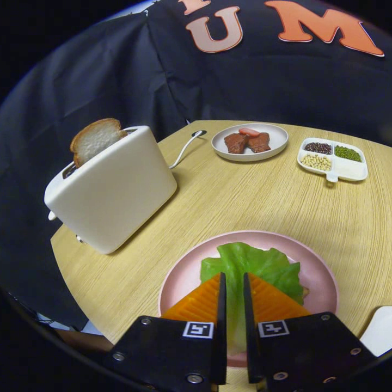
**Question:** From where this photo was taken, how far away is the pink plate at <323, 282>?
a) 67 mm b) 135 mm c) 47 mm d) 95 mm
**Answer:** b) 135 mm

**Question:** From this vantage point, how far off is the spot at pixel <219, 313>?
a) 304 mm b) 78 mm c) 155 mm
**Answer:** b) 78 mm

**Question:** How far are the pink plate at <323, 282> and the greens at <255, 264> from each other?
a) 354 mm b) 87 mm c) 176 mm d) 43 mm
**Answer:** b) 87 mm

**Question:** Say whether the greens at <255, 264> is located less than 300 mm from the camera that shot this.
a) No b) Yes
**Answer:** b) Yes

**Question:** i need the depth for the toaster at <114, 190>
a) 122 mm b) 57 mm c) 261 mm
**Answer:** c) 261 mm

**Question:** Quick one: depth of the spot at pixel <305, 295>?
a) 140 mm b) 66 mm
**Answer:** a) 140 mm

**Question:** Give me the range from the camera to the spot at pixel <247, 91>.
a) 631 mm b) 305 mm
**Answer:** a) 631 mm

